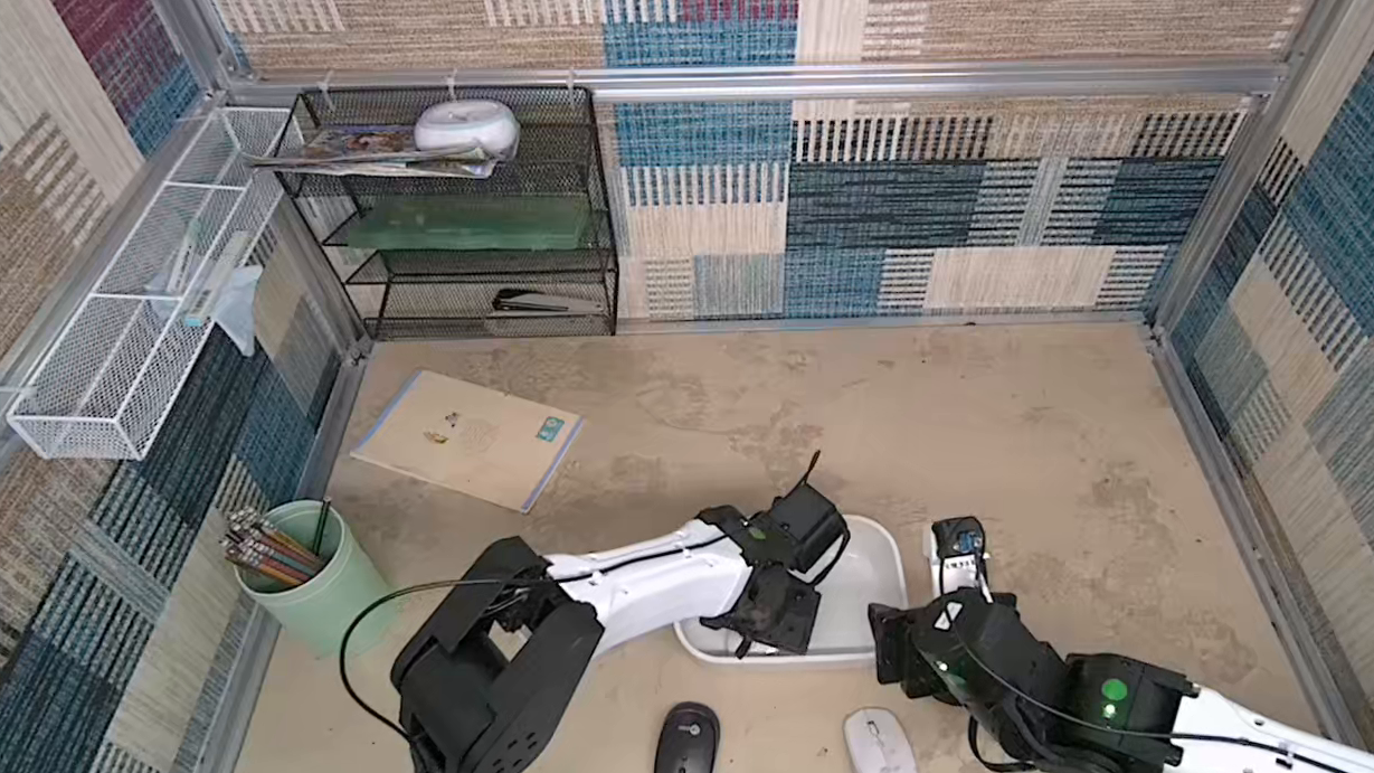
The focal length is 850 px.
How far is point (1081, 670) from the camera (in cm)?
58.5
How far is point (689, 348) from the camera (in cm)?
122.0
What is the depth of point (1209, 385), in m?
1.168
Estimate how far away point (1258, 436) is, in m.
1.066
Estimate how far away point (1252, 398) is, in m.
1.071
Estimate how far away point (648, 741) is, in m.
0.853
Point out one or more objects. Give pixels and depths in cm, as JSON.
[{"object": "white flat mouse", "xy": [881, 757], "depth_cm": 82.2}, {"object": "beige booklet", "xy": [471, 439], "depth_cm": 110.2}]
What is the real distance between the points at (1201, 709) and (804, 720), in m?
0.434
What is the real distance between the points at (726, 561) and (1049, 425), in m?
0.650
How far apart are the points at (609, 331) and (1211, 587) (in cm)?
78.5
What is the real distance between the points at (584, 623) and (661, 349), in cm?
74.9
